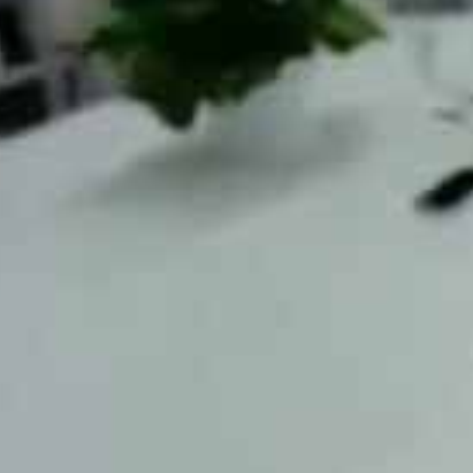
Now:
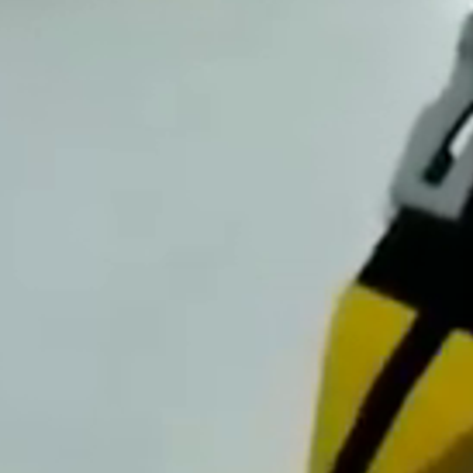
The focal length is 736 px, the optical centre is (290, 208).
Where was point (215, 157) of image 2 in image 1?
[306, 421]
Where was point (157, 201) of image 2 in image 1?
[267, 458]
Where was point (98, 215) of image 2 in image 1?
[231, 468]
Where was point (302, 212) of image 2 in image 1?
[355, 466]
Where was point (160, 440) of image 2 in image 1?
out of view
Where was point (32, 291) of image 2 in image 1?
out of view
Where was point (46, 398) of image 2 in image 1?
out of view
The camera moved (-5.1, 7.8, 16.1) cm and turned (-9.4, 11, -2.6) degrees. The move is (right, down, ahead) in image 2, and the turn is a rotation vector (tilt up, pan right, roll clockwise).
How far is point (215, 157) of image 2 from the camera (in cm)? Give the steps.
Same point in image 1: (306, 421)
Lens distortion: too large to triangulate
Depth by eye: about 29.6 cm
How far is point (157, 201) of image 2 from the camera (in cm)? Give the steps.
Same point in image 1: (267, 458)
Lens distortion: too large to triangulate
Depth by eye: about 26.5 cm
